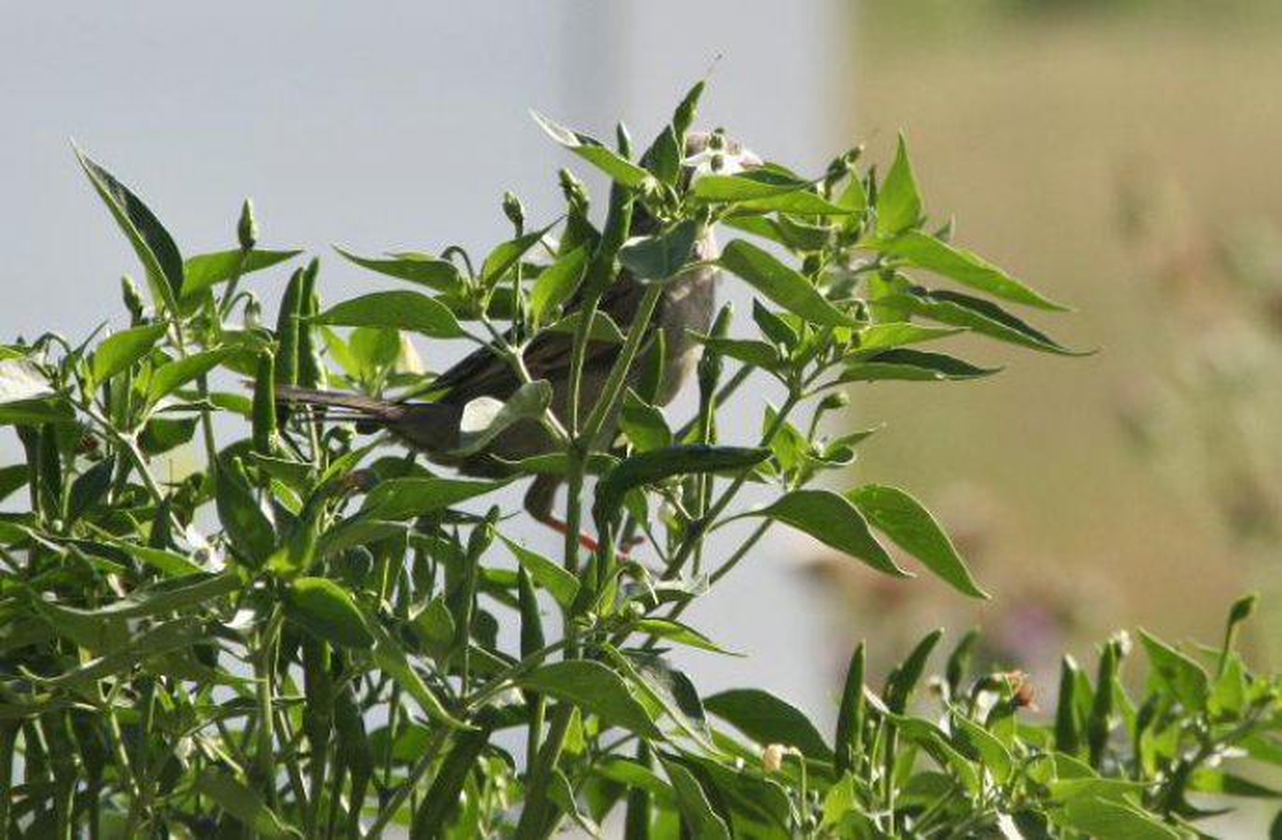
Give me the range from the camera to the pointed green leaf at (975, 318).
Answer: Its depth is about 32.7in.
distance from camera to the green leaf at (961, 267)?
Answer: It's about 33.5in away.
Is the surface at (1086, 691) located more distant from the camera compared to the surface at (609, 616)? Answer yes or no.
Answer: yes
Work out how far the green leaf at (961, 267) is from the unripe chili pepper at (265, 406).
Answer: Somewhere around 7.2in.
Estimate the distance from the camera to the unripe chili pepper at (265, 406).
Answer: Roughly 32.1in.
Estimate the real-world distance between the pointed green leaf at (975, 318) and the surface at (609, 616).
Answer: Around 4.7in, point to point.
